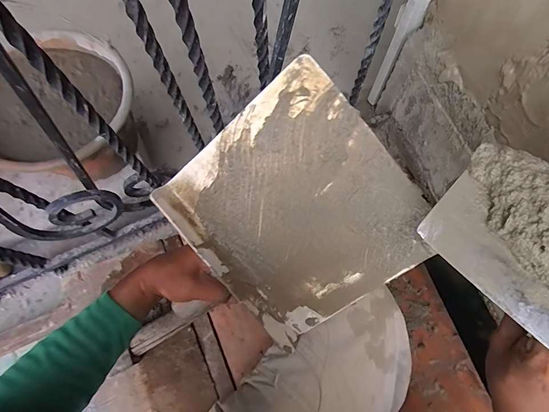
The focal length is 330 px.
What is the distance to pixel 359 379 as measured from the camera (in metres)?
0.420

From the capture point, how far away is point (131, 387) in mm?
543

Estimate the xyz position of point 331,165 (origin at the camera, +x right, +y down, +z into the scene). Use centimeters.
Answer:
(6.1, -4.3, 34.8)

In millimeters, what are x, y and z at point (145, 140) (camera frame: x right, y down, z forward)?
(-310, -159, 835)

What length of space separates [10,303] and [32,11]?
19.06 inches

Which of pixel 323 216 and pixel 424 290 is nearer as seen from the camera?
pixel 323 216

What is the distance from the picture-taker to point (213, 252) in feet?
1.286

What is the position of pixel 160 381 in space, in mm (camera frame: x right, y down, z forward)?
(-180, 281, 548)

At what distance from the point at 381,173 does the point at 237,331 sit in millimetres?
374

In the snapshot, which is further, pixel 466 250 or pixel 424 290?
pixel 424 290

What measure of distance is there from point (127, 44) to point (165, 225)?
55.0 centimetres

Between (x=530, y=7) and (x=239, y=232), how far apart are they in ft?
1.387

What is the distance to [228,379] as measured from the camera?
0.550 m

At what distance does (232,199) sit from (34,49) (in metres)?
0.212

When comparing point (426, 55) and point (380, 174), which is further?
point (426, 55)

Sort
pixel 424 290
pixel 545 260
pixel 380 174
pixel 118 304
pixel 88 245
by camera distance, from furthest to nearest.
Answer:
pixel 424 290
pixel 88 245
pixel 118 304
pixel 380 174
pixel 545 260

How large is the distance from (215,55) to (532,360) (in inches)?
34.24

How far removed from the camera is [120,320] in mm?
400

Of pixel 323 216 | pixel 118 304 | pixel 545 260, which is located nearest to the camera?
pixel 545 260

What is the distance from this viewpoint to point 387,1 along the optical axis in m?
0.366

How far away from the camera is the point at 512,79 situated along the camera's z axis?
0.405 metres

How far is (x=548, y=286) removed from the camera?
253 millimetres

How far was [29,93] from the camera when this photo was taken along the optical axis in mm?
296
